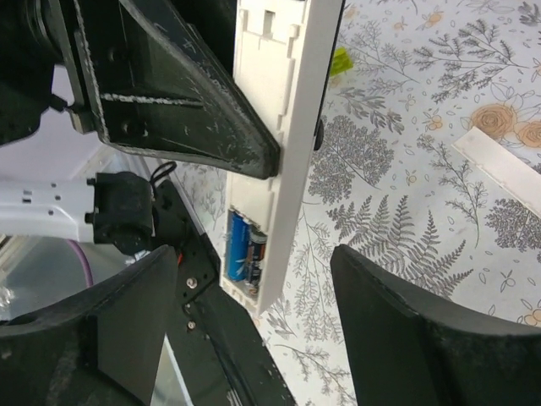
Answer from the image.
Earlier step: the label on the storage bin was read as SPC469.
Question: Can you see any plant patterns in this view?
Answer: Yes, there are plant patterns printed on the table covering.

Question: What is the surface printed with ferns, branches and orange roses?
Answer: A floral tablecloth

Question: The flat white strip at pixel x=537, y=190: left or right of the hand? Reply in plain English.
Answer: I'm going with right.

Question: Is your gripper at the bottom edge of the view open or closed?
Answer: Open

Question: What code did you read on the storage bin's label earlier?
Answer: The storage bin's label read SPC469.

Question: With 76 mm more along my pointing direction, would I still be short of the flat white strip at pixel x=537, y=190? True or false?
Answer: true

